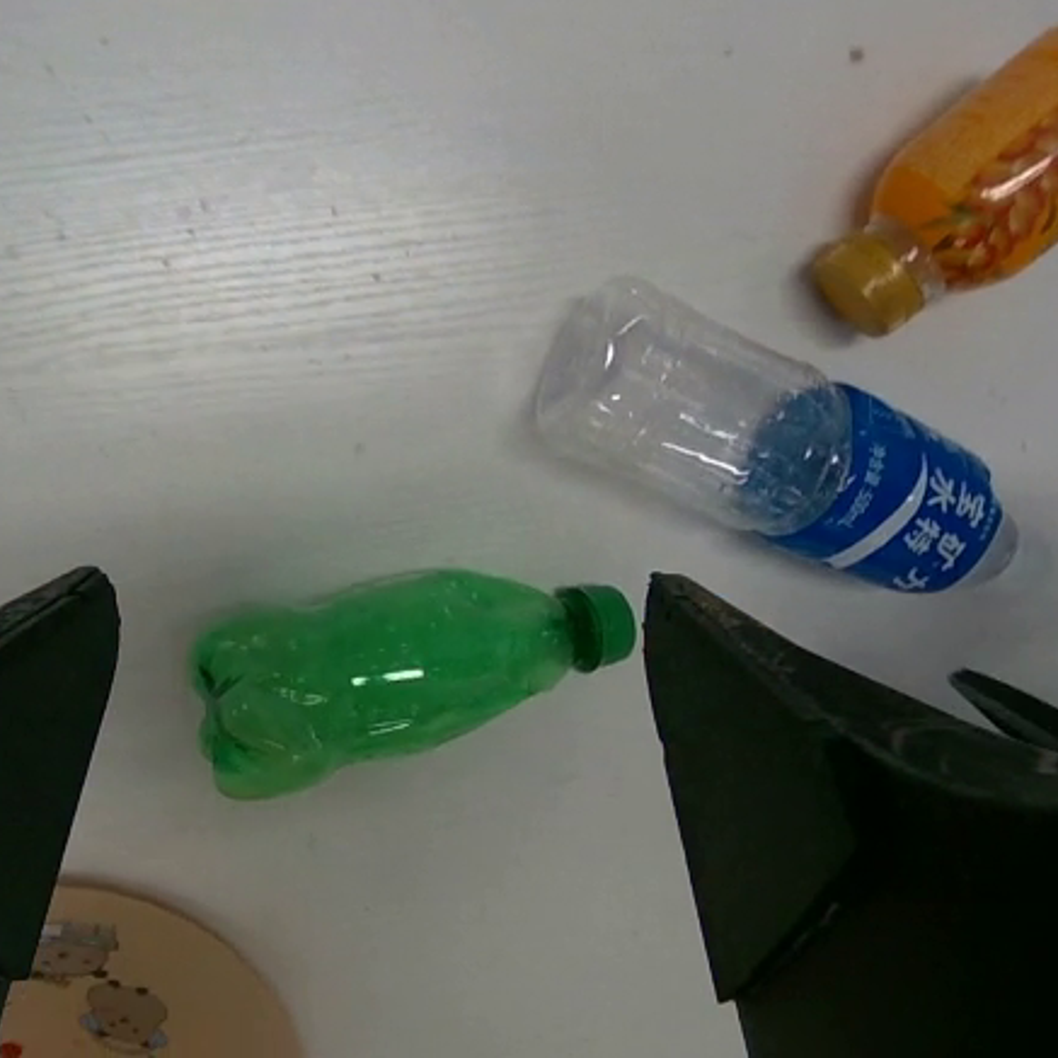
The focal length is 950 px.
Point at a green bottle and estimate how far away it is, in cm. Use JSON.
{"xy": [398, 664], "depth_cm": 30.6}
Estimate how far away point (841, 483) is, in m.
0.32
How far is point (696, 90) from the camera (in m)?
0.36
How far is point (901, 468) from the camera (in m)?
0.33
